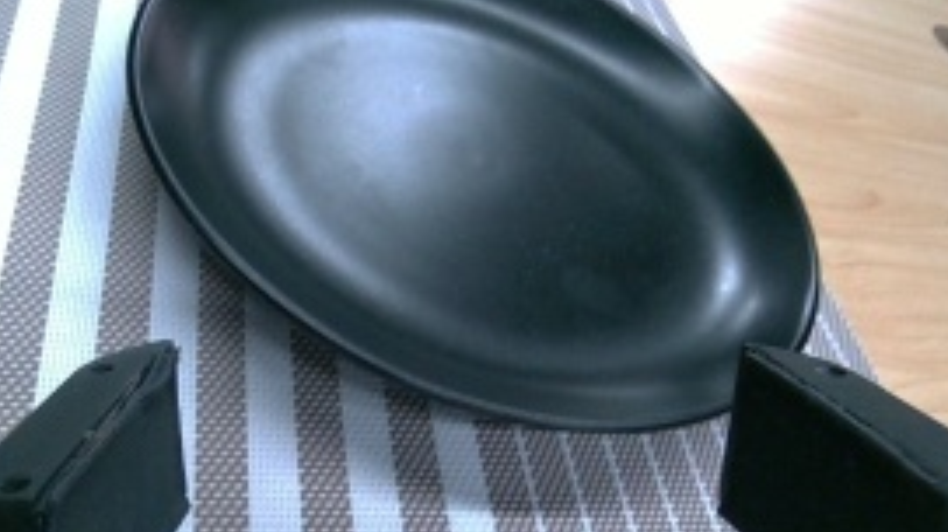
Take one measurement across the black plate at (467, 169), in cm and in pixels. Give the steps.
Actual span ≈ 19.9 cm
Opposite edges: (143, 8), (803, 339)
Span in pixels = sqrt((803 - 143)^2 + (339 - 8)^2) = 738 px
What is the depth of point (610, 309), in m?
0.224
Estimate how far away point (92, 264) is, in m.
0.185
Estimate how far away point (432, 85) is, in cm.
26.9
